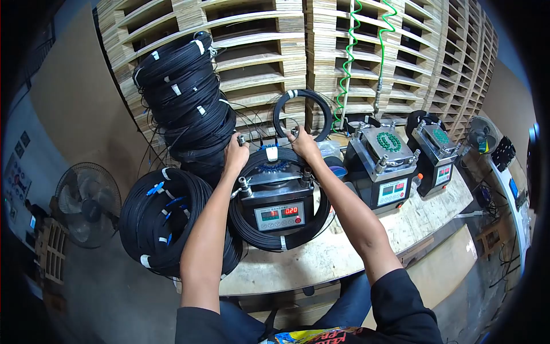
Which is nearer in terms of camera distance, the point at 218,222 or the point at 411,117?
the point at 218,222

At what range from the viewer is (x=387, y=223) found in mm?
616

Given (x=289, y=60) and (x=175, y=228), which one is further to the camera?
(x=289, y=60)

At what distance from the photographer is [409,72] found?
34.40 inches

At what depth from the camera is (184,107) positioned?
1.760 ft

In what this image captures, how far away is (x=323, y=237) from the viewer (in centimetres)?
62.4

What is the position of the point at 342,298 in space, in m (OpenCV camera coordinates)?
(0.291, 0.536, 0.542)

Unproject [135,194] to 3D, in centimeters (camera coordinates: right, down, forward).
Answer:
(-41.6, 7.8, 41.1)

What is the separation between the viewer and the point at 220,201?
35.6cm

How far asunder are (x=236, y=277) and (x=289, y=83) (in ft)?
3.030

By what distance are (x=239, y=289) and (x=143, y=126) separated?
1024 millimetres

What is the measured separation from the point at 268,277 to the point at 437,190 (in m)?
0.964

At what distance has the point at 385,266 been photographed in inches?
8.77

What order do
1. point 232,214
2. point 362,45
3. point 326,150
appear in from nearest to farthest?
1. point 232,214
2. point 326,150
3. point 362,45

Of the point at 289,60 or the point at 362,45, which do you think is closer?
the point at 289,60

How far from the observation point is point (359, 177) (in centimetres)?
64.3

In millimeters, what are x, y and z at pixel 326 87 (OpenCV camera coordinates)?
(300, -454, 867)

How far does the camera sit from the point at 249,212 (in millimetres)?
526

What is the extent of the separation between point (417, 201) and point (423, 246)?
96.0cm

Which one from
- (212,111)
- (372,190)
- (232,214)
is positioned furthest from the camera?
(212,111)

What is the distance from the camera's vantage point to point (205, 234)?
0.949 feet

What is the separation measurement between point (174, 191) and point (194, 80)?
391 mm

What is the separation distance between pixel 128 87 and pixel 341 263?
132.7 centimetres
